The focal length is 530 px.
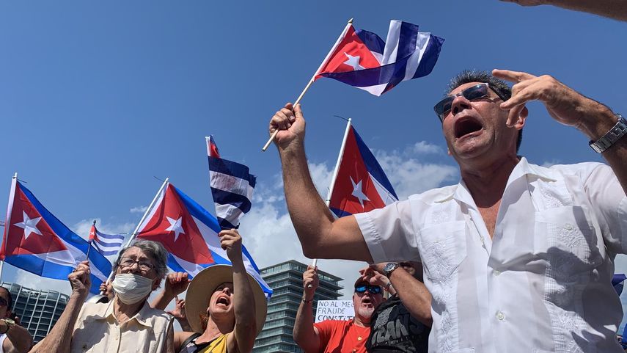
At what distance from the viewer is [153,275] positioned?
4.56 metres

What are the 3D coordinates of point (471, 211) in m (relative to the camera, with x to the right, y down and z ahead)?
(0.67, 0.15, 2.24)

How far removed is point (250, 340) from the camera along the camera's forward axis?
13.1 ft

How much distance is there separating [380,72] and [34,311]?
64.4 metres

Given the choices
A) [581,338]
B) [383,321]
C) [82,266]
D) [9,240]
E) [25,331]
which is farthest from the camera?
[9,240]

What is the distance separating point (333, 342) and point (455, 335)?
9.22ft

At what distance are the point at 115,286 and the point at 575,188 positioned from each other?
351 centimetres

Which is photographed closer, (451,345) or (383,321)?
(451,345)

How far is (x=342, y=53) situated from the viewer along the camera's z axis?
6.79m

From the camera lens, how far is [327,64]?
6695mm

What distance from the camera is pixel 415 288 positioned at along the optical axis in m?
3.21

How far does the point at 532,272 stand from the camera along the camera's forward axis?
193 cm

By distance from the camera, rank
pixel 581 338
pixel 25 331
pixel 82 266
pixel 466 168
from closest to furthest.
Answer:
1. pixel 581 338
2. pixel 466 168
3. pixel 82 266
4. pixel 25 331

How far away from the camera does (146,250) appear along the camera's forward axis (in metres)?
4.62

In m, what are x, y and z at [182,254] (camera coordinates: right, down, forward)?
(-2.24, 1.33, 9.01)

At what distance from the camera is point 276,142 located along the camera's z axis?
2.54 m

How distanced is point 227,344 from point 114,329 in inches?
34.1

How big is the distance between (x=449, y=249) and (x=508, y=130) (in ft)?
2.49

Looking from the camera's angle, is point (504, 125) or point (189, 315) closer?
point (504, 125)

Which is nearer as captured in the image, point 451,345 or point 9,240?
point 451,345

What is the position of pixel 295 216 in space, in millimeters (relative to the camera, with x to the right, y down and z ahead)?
(-82, 180, 2359)

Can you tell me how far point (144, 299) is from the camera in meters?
4.36

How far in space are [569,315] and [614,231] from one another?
37cm
